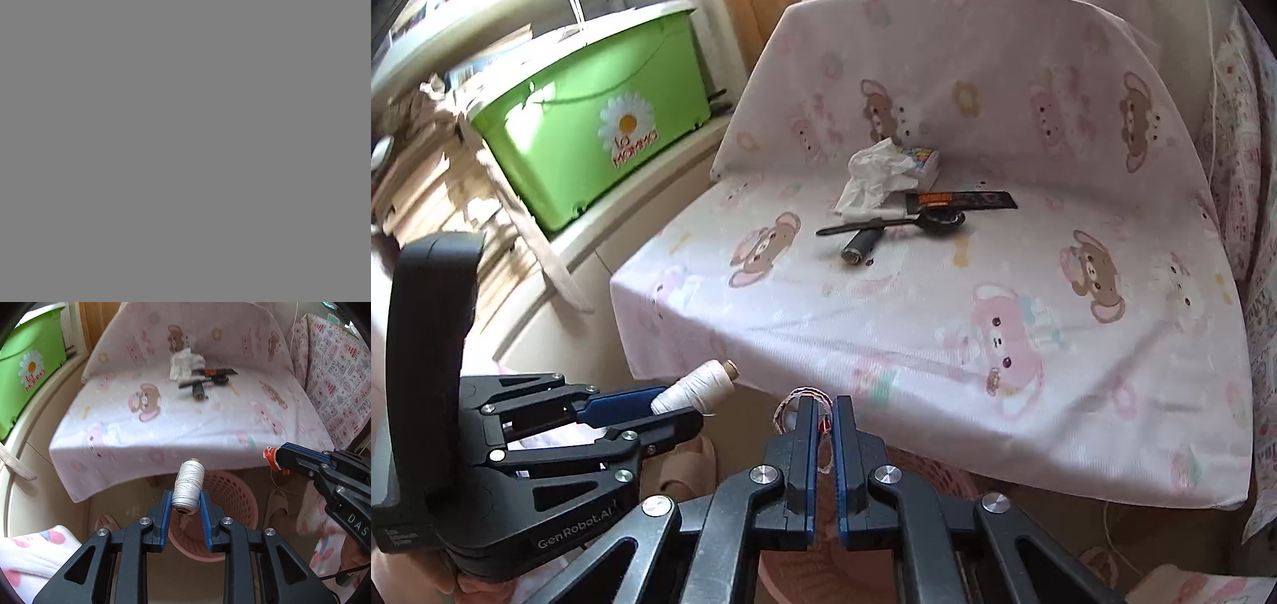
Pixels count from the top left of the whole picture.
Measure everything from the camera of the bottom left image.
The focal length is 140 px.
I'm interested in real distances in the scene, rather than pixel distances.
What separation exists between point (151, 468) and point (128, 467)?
34mm

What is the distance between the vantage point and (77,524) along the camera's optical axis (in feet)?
1.25

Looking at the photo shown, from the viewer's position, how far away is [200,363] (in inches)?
9.53

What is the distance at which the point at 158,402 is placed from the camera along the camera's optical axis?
202 millimetres

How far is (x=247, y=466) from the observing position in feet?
0.61

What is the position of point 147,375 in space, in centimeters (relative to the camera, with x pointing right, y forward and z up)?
(-7.4, 24.7, 16.5)

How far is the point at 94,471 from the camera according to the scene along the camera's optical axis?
0.20 meters

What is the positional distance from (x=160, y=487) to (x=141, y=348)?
492mm

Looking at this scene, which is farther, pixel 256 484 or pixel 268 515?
pixel 256 484

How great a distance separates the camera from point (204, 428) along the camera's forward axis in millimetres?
180

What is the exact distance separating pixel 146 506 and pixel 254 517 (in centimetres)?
39.0

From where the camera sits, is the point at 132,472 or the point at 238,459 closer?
the point at 238,459

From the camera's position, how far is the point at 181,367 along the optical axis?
234mm

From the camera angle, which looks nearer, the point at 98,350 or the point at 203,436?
the point at 203,436

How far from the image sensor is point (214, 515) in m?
0.09

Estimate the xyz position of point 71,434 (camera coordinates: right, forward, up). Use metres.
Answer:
(-0.172, 0.165, 0.035)

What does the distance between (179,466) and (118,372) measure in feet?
0.86

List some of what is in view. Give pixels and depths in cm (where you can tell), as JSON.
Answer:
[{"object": "pink perforated basket", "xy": [232, 495], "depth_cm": 42.3}, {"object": "patterned pillow", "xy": [336, 379]}]
